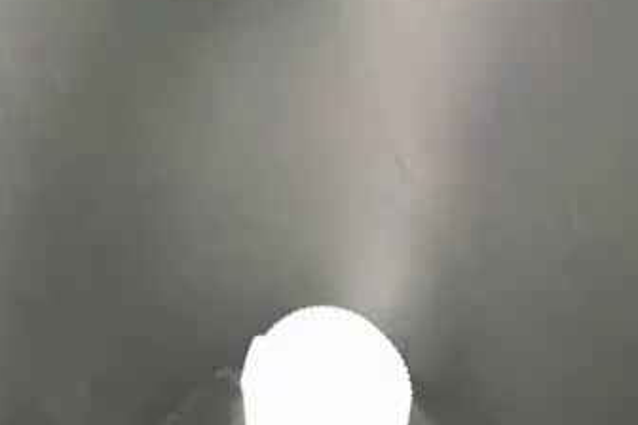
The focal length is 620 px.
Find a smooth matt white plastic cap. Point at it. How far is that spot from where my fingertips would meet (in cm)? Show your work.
Where the fingertips would meet: at (320, 395), depth ≈ 11.0 cm
Smooth matt white plastic cap: at (323, 374), depth ≈ 9.4 cm
Forward = object depth - fingertip depth = 9.4 - 11.0 = -1.6 cm
Right of the fingertips ≈ -0.1 cm
Down from the fingertips ≈ -0.6 cm
Straight-line distance = √(forward² + right² + down²) = √((-1.6)² + (-0.1)² + (-0.6)²) = 1.7 cm
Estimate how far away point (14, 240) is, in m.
0.193
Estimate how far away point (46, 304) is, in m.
0.190
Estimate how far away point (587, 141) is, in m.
0.188
